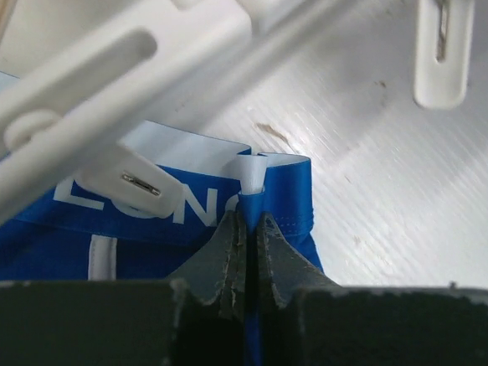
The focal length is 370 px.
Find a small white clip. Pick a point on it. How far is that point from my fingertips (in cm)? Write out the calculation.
Where the fingertips would meet: pixel (253, 234), depth ≈ 14.9 cm
Small white clip: pixel (445, 0), depth ≈ 10.1 cm
Ahead = object depth − fingertip depth = 10.1 − 14.9 = -4.8 cm
Right of the fingertips ≈ 5.5 cm
Down from the fingertips ≈ -7.2 cm
Total distance = √(ahead² + right² + down²) = √((-4.8)² + 5.5² + (-7.2)²) = 10.3 cm
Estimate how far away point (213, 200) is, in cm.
15.2
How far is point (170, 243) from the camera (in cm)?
14.9
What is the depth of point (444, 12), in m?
0.103
